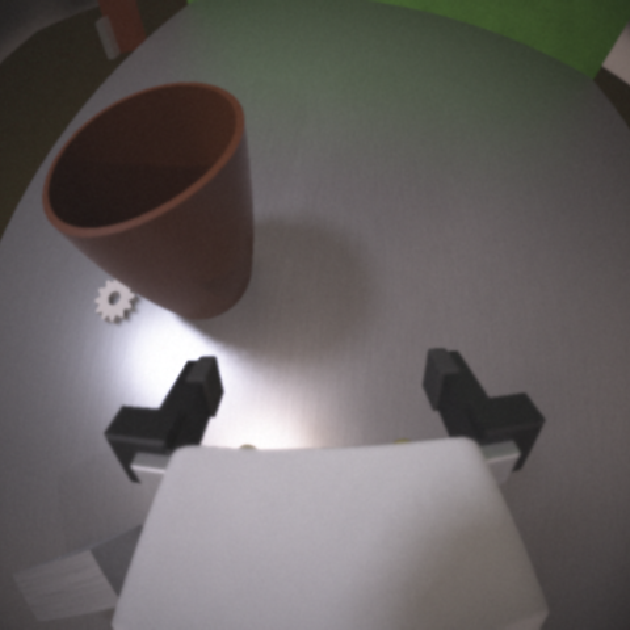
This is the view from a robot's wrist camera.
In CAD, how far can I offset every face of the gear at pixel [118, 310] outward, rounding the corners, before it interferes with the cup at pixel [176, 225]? roughly 1.6 centimeters
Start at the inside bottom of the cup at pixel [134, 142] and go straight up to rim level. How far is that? roughly 11.7 centimeters
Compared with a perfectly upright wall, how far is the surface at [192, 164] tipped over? roughly 5 deg
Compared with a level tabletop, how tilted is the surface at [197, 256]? roughly 87 deg
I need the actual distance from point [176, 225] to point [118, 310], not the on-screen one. roughly 13.8 centimeters
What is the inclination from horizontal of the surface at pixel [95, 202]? roughly 86 deg
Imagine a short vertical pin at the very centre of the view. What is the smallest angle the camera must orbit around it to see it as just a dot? roughly 20 deg
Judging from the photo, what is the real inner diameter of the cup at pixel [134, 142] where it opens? roughly 8.8 centimeters
